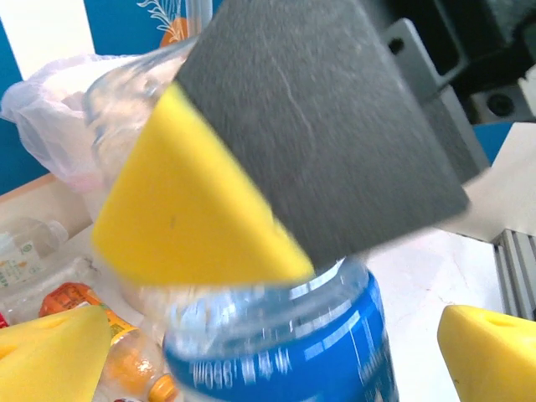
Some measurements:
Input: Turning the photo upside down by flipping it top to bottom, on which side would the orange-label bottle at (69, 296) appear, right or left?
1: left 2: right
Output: 1: left
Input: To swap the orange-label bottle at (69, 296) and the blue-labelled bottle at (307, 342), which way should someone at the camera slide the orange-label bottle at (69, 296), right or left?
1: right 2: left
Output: 1: right
